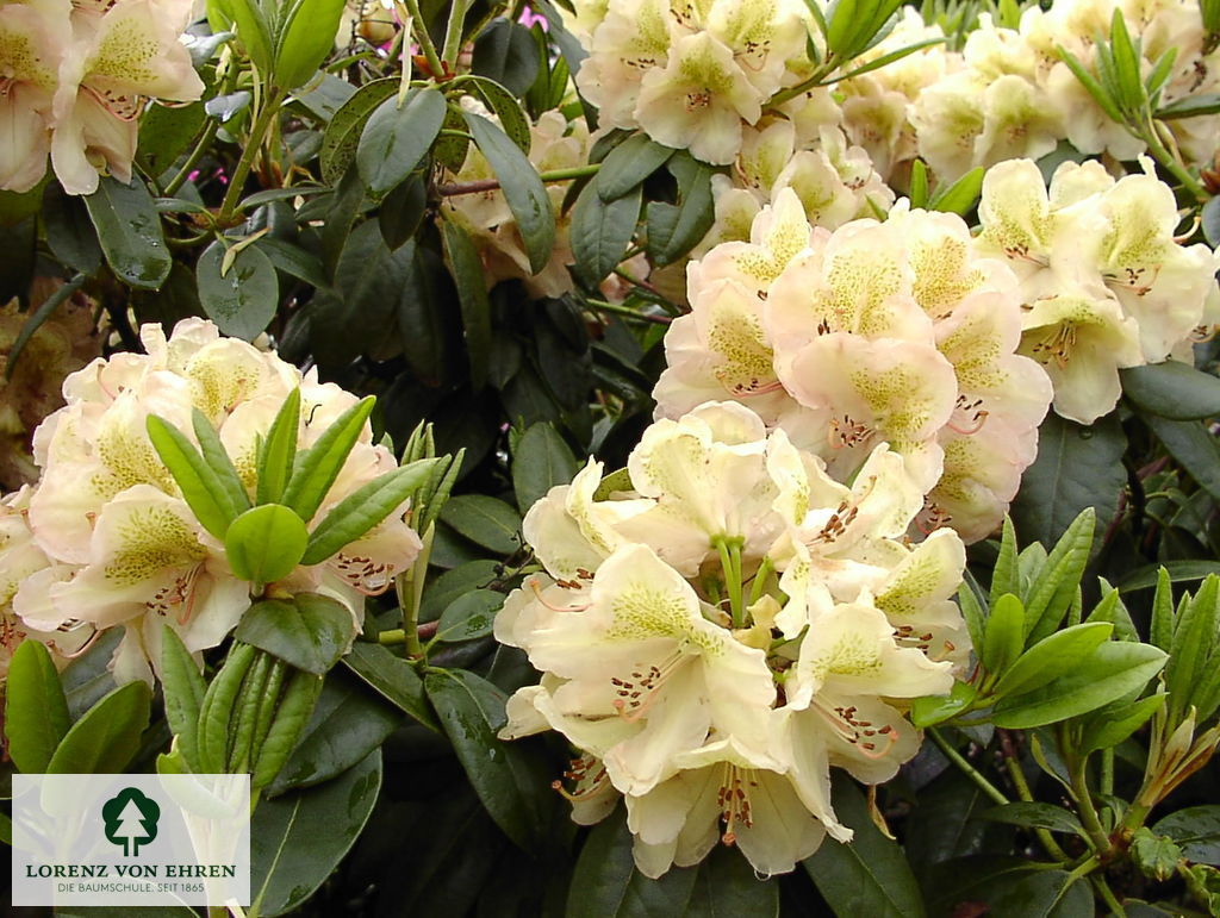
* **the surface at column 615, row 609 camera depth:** 54.9 centimetres.
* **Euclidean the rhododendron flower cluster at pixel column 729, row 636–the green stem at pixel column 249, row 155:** 33.2 centimetres.
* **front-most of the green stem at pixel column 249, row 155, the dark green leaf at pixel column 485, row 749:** The dark green leaf.
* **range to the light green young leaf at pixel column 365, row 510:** 54.9 centimetres.
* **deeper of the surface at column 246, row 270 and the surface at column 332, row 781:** The surface at column 246, row 270.
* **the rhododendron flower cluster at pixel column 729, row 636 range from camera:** 53.2 centimetres.
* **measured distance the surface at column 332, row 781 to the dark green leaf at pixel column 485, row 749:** 5.5 centimetres.
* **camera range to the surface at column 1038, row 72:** 91.4 centimetres.
